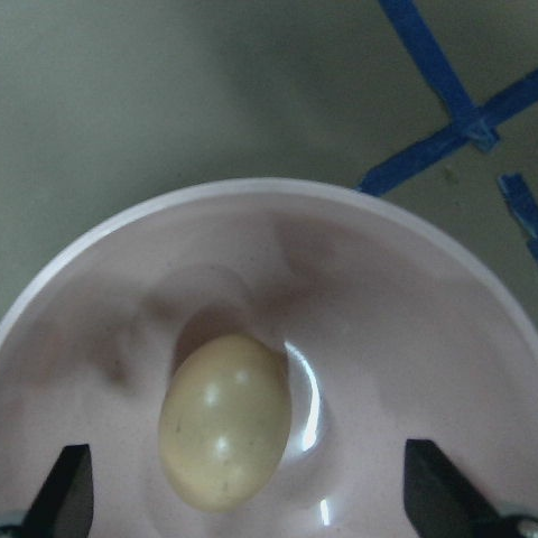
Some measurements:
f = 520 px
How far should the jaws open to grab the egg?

4.1 centimeters

